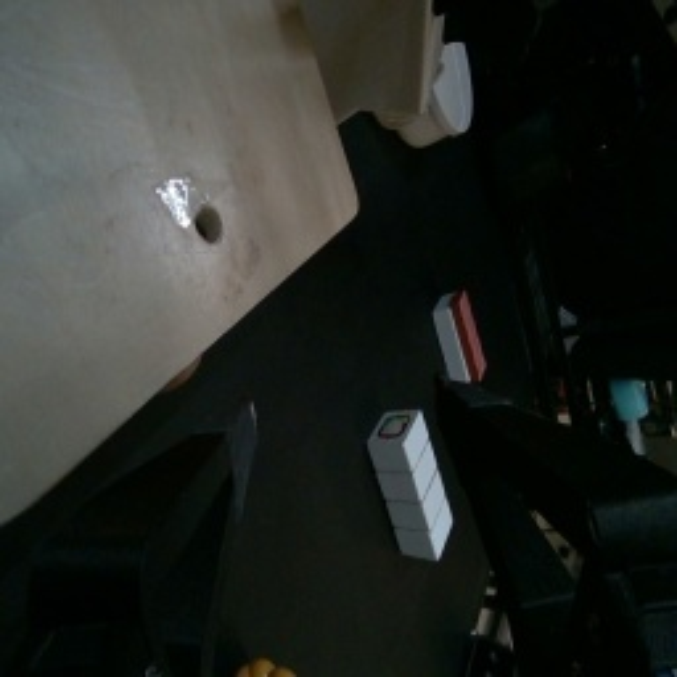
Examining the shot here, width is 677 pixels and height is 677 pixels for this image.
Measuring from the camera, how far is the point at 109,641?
6.7 cm

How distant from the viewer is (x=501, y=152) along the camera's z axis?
0.68 m

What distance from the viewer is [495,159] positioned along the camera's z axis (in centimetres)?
68.1

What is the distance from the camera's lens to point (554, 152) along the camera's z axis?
2.115ft

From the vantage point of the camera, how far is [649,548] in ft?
0.24
